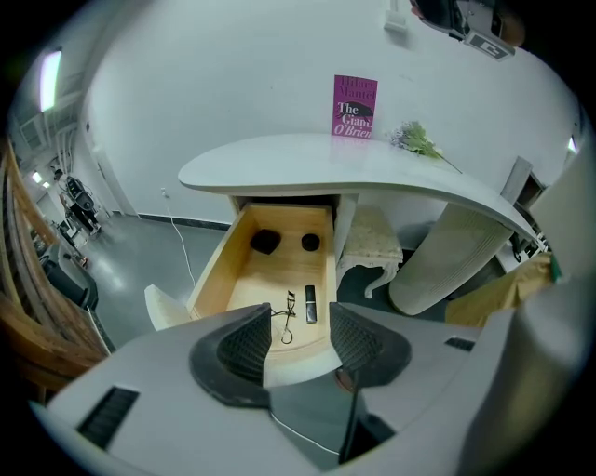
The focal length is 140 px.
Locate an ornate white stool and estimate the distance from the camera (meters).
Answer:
(372, 244), 0.510 meters

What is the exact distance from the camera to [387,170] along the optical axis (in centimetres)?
18.1

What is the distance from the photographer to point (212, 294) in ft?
0.720

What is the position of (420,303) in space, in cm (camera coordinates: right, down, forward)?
(63.1, 34.6, 54.6)

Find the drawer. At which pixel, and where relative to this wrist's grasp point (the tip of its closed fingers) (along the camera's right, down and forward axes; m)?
[217, 272], offset (-0.158, 0.014, 0.126)

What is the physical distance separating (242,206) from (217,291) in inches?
8.68

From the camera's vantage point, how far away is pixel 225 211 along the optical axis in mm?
1058

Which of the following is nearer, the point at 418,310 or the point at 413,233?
the point at 418,310

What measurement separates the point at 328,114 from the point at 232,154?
1.660ft

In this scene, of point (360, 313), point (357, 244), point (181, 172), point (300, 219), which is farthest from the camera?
point (357, 244)

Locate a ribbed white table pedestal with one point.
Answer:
[457,257]

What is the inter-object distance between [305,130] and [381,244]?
2.003 feet

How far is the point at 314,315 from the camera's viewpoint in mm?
245

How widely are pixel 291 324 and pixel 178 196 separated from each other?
1.464 m

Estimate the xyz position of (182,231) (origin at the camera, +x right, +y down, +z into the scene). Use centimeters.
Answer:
(-120.8, -6.1, 121.2)

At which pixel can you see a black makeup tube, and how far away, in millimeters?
(309, 303), 261 millimeters

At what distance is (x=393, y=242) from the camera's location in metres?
0.516

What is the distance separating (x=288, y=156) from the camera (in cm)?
22.2

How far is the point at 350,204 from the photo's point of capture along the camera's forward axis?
1.078 feet

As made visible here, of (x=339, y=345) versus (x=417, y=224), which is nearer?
(x=339, y=345)

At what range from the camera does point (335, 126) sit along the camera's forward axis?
463 mm
